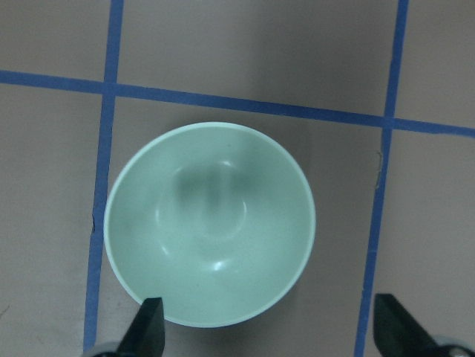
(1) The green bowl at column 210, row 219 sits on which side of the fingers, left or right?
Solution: left
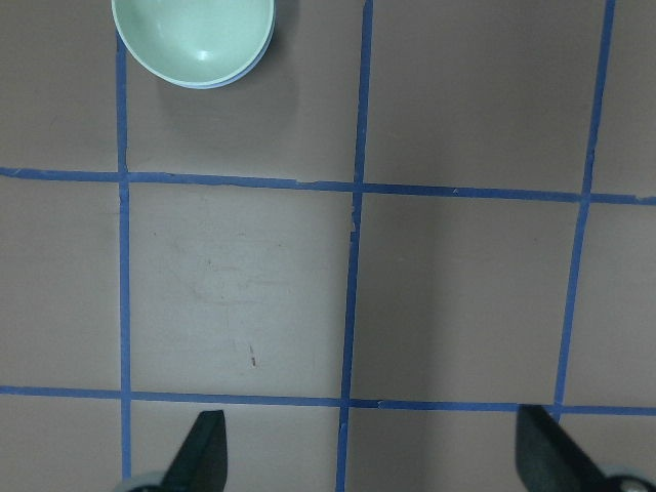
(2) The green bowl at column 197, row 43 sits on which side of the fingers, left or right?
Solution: left
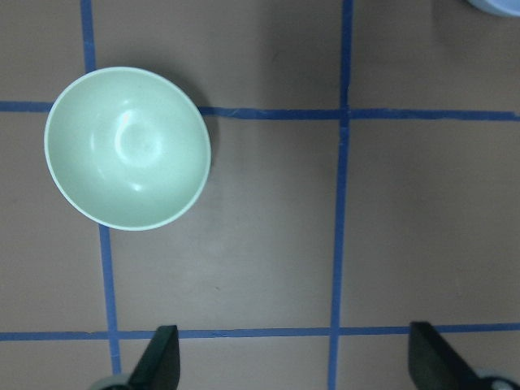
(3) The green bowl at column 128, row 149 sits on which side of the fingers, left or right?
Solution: left
